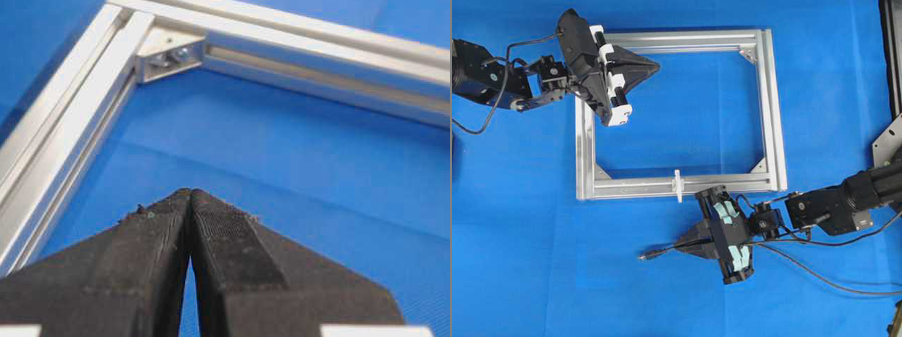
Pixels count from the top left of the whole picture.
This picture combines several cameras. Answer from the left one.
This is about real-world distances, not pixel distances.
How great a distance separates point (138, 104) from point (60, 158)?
0.08 m

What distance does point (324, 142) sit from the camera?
1.075 feet

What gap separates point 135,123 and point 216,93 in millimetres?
50

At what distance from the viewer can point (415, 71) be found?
0.33 m

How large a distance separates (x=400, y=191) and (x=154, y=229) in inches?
8.70

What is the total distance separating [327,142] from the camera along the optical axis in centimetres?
32.8

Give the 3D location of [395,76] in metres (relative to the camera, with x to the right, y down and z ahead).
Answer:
(0.084, -0.046, 0.326)

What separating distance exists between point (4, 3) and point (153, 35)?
0.11m

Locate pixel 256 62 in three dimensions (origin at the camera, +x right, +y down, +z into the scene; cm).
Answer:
(1.7, -5.7, 34.8)

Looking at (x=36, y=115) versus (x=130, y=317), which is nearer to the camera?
(x=130, y=317)

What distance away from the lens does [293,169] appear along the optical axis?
1.028 feet

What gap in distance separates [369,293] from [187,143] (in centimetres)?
24.6

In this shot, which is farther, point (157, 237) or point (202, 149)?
point (202, 149)

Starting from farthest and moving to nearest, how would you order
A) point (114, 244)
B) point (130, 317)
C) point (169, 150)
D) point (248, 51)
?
1. point (248, 51)
2. point (169, 150)
3. point (114, 244)
4. point (130, 317)

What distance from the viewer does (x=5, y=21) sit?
371 mm

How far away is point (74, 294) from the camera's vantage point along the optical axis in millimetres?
75

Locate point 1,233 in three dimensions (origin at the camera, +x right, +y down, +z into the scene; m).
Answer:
(-0.086, 0.025, 0.242)

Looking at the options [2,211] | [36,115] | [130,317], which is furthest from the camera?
[36,115]

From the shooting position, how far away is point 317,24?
34.7 cm

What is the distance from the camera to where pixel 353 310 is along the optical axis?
0.07 meters

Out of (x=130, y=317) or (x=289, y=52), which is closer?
(x=130, y=317)

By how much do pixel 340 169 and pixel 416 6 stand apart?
0.16 metres

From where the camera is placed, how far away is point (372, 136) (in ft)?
1.10
